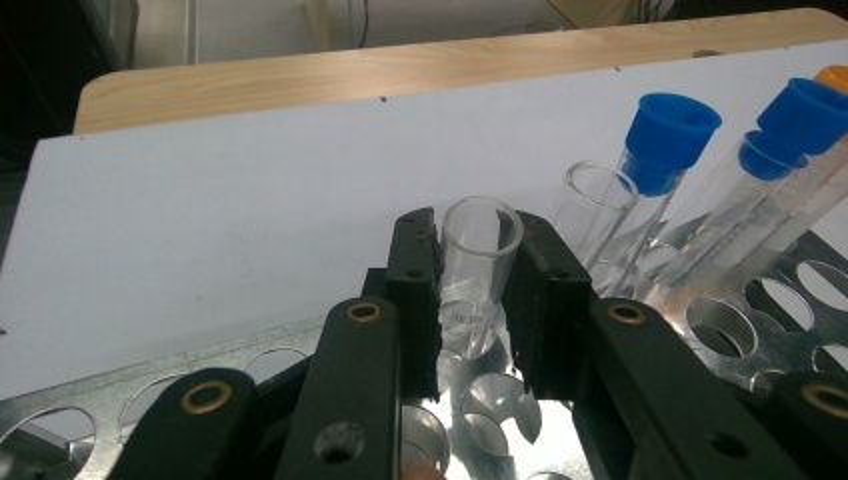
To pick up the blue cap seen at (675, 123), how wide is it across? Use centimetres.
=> Around 1.4 centimeters
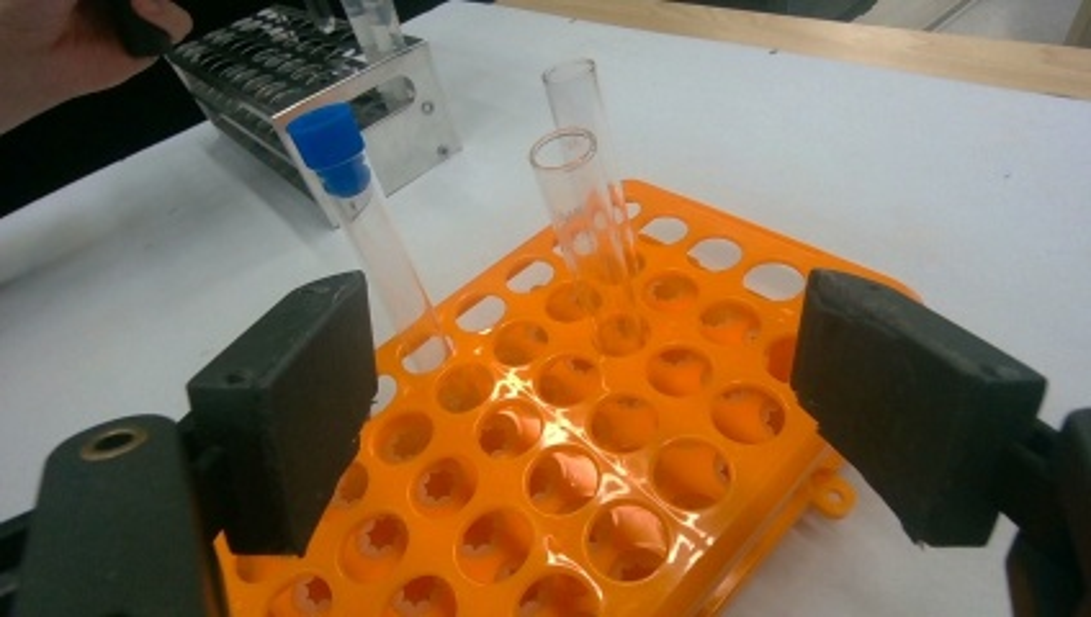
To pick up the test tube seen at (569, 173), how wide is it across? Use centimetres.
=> Around 1.5 centimeters
